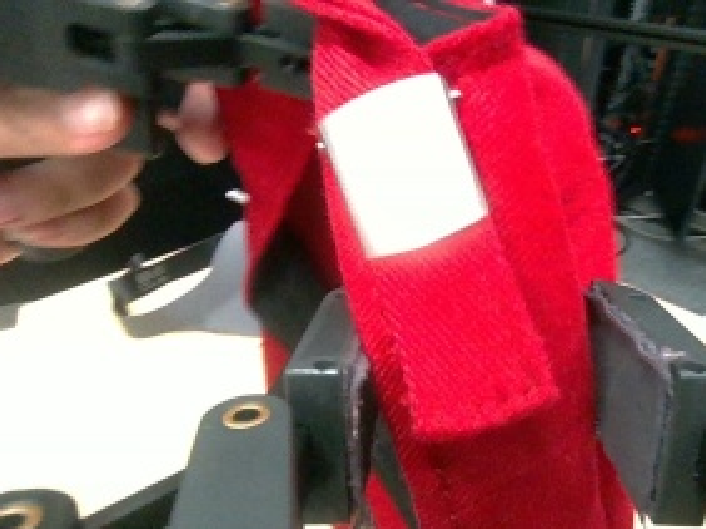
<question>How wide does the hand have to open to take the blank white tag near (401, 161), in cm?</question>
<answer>2.3 cm</answer>
